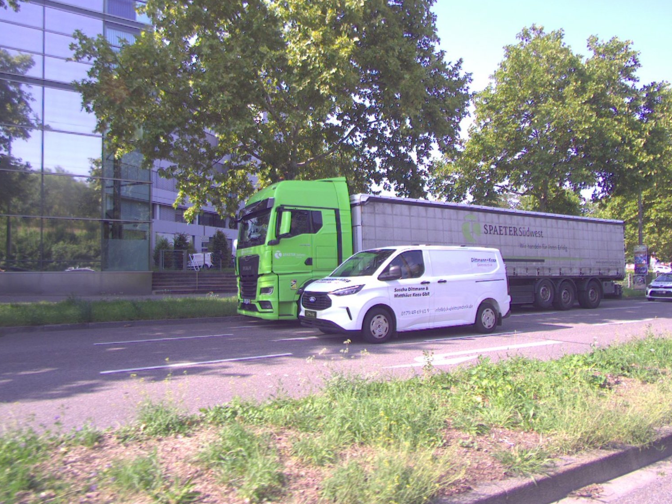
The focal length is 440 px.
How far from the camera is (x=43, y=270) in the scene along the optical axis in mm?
19402

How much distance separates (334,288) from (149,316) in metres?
6.19

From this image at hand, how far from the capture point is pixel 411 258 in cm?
980

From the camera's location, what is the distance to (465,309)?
9.93 m

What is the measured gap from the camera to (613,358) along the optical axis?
5.65 meters

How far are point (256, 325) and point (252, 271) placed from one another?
1340mm

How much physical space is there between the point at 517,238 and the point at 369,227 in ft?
21.2

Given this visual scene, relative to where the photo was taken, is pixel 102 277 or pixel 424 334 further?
pixel 102 277

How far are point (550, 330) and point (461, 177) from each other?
14.5m

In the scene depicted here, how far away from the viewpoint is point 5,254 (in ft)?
61.2

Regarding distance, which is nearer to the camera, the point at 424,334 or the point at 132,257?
the point at 424,334

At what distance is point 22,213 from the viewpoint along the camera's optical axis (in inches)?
749

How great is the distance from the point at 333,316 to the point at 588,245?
1401 cm

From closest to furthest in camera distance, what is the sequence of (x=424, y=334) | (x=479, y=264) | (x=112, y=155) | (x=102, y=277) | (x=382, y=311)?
(x=382, y=311), (x=424, y=334), (x=479, y=264), (x=112, y=155), (x=102, y=277)

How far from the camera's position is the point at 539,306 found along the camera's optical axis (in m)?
17.1

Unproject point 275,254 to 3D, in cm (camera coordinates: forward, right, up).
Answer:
(1079, -151, -6)

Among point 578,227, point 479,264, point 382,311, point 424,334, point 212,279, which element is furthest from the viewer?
point 212,279

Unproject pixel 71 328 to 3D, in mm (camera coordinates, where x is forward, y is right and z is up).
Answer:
(10422, -6551, -1814)

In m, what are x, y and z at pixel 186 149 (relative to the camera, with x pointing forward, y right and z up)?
(14.85, -5.18, 3.38)

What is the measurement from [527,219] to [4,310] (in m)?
17.2

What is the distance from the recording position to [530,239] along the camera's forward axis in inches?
641

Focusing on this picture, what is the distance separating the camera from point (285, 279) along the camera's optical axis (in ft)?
35.7
